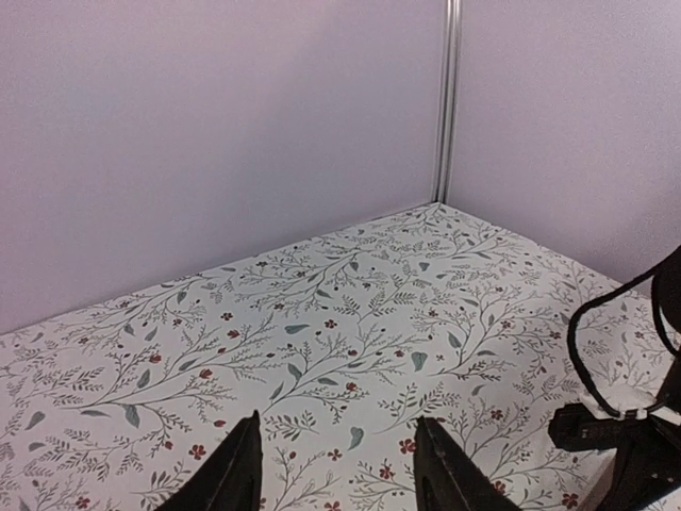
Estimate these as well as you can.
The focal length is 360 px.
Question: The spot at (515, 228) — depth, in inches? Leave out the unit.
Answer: 31.0

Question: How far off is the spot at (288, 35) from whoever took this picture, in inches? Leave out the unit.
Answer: 20.8

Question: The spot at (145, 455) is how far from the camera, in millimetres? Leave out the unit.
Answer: 276

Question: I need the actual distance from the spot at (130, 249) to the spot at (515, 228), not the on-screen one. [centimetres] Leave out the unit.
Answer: 79.7

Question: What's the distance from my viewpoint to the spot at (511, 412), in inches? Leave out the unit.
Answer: 13.0

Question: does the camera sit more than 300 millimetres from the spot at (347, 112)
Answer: Yes

